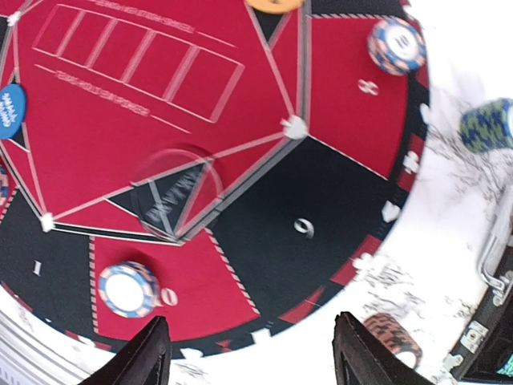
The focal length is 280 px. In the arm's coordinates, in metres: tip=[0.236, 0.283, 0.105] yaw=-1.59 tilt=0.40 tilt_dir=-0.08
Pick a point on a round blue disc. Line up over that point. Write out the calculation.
Round blue disc: at (17, 96)
Going straight down, the gripper lands at: (247, 258)
Offset right in the picture: about -0.197 m
Offset up in the picture: about 0.129 m
Picture right, in the arm's axes = (cos(yaw), sin(yaw)) = (cos(-1.59), sin(-1.59)) = (-0.019, -1.000)
Picture up, in the arm's axes = (-sin(yaw), cos(yaw)) = (1.000, -0.019)
Move = offset right * picture right + offset up * picture up = -0.197 * (-0.019, -1.000) + 0.129 * (1.000, -0.019) = (0.133, 0.195) m
New position = tip + move = (0.236, 0.283) + (0.133, 0.195) = (0.369, 0.478) m
Distance to move = sqrt(0.133^2 + 0.195^2) = 0.236 m
Already lined up (within 0.02 m)? 0.236 >= 0.02, so no
